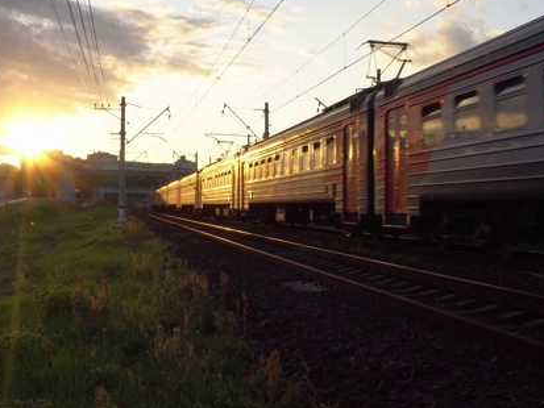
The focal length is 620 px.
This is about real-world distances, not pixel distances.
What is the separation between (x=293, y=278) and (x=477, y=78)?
173 inches

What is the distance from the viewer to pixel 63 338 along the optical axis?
24.1 feet

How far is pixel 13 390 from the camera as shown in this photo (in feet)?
18.1

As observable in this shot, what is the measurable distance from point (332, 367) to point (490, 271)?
17.7 ft

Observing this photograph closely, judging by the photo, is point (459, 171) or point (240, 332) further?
point (459, 171)

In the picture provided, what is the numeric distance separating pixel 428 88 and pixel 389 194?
2.46 m

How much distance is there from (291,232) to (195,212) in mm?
34833

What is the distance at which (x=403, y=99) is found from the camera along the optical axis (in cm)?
1178

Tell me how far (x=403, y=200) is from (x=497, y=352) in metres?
6.63

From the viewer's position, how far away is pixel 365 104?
13780 mm

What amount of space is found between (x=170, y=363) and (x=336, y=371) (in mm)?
1538

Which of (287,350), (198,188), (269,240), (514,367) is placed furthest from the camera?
(198,188)

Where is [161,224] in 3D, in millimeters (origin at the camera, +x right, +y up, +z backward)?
(-6450, -1198, -36542)

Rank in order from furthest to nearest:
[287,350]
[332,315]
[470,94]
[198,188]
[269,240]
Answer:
[198,188], [269,240], [470,94], [332,315], [287,350]

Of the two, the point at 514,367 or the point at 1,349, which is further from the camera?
the point at 1,349

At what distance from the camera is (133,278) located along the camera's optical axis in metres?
12.7

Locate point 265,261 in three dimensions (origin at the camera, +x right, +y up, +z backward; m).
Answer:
(-0.14, -1.24, -13.41)

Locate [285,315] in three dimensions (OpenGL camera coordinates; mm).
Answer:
(161, -1355, -7561)

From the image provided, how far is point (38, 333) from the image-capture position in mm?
7482

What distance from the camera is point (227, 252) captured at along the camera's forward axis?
52.8 feet

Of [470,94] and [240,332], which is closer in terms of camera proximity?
[240,332]

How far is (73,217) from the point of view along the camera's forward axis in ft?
243

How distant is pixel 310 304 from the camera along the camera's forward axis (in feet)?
26.5
